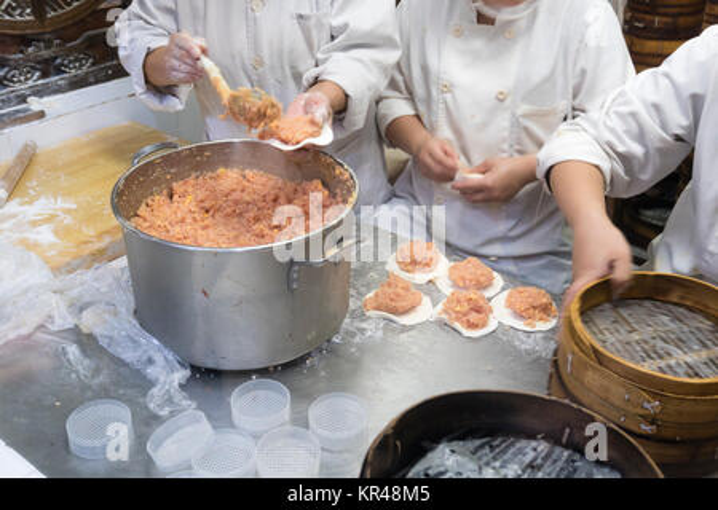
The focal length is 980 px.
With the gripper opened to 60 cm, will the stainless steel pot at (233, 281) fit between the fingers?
Yes.
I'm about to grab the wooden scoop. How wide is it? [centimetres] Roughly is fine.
6 cm.
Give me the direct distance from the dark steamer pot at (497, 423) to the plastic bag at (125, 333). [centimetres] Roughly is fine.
58 cm.
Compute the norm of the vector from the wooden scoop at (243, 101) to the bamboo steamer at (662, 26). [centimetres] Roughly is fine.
114 cm.
